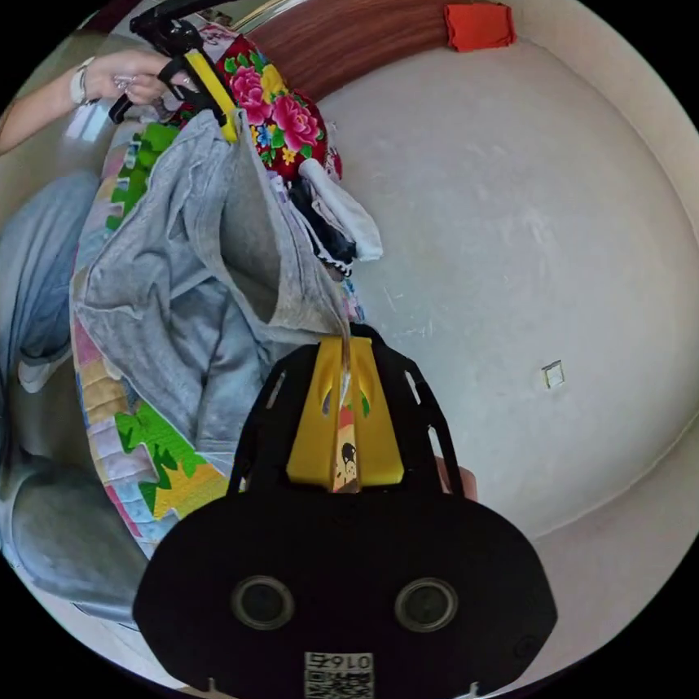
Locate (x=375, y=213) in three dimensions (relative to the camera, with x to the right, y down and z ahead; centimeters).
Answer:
(13.1, -66.0, 100.5)

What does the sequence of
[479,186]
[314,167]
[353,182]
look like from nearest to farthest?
[314,167] → [479,186] → [353,182]

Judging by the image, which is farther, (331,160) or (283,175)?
(331,160)

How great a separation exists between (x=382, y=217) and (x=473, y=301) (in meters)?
0.581

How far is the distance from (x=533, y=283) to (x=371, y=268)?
0.760 meters

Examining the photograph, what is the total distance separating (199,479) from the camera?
0.727 feet

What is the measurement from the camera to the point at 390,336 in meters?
1.091

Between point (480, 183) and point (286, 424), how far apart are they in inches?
48.70

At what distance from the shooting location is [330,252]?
0.765m

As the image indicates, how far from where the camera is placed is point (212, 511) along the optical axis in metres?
0.044

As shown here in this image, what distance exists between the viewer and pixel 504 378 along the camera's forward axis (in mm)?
912

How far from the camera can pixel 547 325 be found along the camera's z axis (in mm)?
797

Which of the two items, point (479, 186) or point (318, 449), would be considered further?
point (479, 186)

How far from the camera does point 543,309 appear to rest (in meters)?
0.795

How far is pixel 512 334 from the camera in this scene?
0.873 metres

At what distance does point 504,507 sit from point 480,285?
4.093 ft

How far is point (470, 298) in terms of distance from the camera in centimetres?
92.4

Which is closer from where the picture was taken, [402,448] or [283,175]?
[402,448]

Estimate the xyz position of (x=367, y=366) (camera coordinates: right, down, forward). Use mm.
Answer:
(8, 7, 96)

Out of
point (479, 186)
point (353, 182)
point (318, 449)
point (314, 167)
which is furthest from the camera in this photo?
point (353, 182)

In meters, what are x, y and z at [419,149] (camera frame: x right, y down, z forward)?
(0.356, -0.996, 0.859)

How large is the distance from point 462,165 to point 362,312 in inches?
35.09

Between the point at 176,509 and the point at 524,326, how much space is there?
1.209 metres
